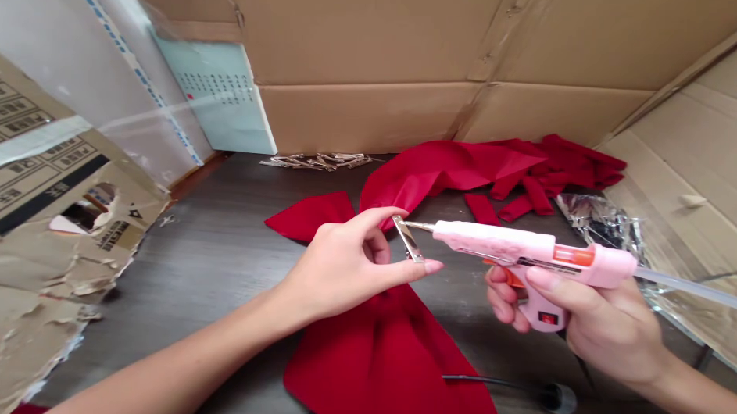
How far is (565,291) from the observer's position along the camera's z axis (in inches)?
6.13

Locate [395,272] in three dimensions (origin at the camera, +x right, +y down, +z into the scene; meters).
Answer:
(0.018, 0.063, 0.186)

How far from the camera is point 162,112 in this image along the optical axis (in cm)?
35.8

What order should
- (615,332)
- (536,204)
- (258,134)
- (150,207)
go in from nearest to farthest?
(615,332) → (150,207) → (536,204) → (258,134)

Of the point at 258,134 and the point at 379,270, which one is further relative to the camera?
the point at 258,134

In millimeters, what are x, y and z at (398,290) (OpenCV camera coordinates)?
(27, 105, 245)

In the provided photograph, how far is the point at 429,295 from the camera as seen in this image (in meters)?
0.280

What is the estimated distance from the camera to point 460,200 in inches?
16.74

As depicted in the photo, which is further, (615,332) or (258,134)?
(258,134)

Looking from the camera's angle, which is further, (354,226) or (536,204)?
(536,204)

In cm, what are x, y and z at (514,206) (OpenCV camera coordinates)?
(21.2, -0.1, 40.0)

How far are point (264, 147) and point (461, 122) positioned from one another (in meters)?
0.379

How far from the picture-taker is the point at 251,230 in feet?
1.054

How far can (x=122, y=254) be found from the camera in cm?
26.4

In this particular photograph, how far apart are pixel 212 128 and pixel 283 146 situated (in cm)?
14.6

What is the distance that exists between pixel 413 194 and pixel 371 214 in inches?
6.99

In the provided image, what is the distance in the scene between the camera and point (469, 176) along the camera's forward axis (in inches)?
17.13

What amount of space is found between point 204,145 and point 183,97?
0.116 meters

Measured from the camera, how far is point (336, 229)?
191mm

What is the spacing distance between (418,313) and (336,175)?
308mm

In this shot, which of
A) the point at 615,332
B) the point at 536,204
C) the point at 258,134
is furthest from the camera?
the point at 258,134

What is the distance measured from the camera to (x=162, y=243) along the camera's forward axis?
29.5 centimetres

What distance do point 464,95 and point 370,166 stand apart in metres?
0.215
